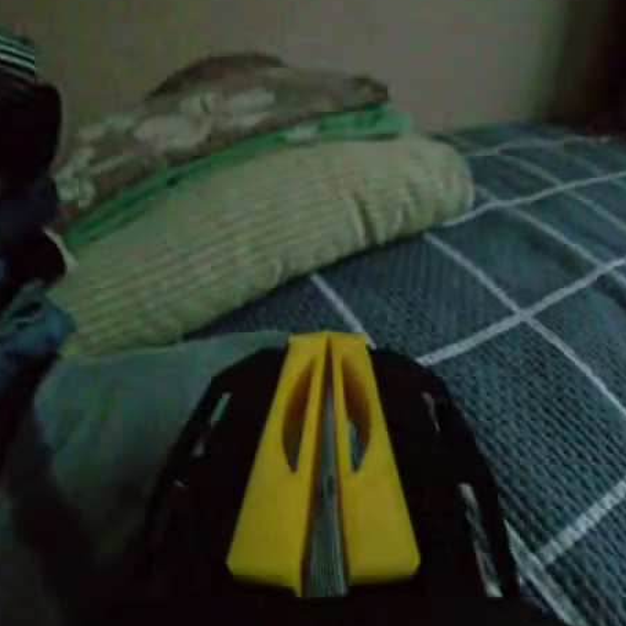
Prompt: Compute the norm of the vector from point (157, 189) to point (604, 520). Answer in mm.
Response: From point (157, 189) to point (604, 520) it is 485 millimeters.

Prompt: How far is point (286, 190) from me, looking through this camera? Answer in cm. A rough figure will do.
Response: The range from the camera to point (286, 190) is 37 centimeters.

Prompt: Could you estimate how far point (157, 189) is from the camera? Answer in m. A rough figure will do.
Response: The camera is separated from point (157, 189) by 0.36 meters.

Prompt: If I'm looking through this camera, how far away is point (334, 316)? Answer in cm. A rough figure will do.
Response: Along the camera's viewing axis, point (334, 316) is 40 centimeters out.

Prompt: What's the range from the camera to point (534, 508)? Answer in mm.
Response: The range from the camera to point (534, 508) is 230 millimeters.

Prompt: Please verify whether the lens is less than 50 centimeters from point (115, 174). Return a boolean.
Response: true

